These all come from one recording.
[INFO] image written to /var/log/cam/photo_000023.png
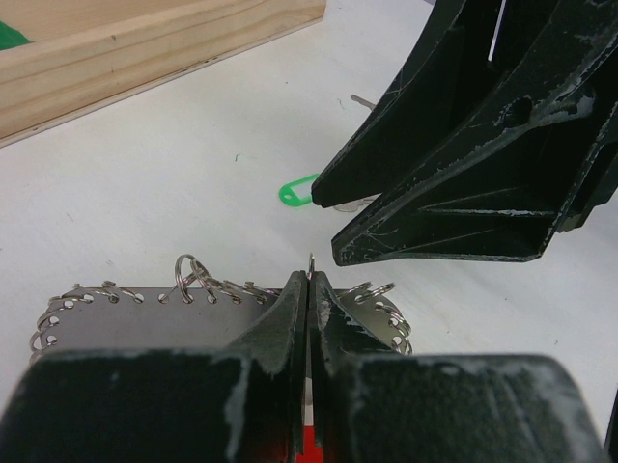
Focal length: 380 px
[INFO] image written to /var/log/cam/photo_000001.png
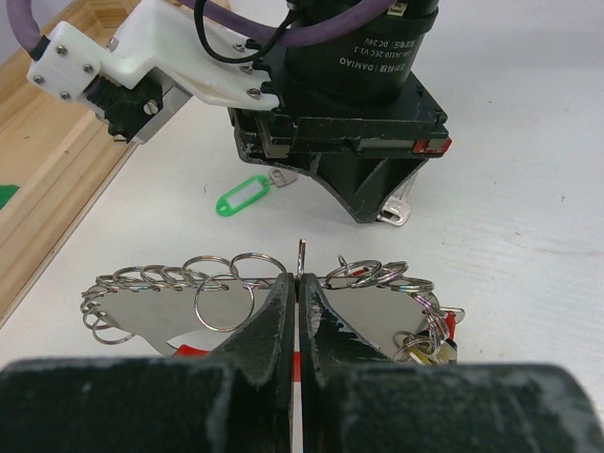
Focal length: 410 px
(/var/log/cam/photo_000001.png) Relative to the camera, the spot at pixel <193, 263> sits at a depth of 30 cm.
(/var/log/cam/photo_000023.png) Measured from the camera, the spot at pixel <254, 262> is 24 cm away.
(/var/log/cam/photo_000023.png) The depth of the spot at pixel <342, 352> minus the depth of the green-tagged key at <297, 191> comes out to -21 cm.
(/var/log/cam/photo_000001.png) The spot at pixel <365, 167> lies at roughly 23 cm from the camera.
